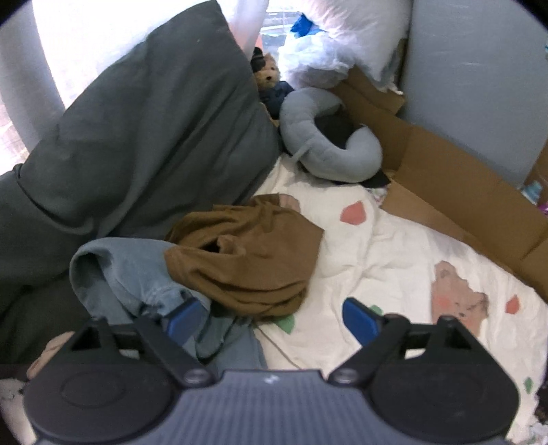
So which is further, point <352, 255> or point <276, 264>?
(A) point <276, 264>
(B) point <352, 255>
B
depth of point <205, 190>
(A) 10 cm
(B) 50 cm
(C) 23 cm
(D) 109 cm
B
If I'm looking through this camera, how far away is point <471, 210>?
(A) 57 cm
(B) 86 cm
A
How far away from the viewer does point <402, 302> sit?
(A) 96 cm
(B) 49 cm
B
Compare point <425, 47> with point <207, 265>: which one is closer to the camera?
(A) point <207, 265>
(B) point <425, 47>
A
Straight-line distance, point <205, 190> to point <352, 255>?
(A) 12 cm
(B) 34 cm
(C) 20 cm
(D) 7 cm
B
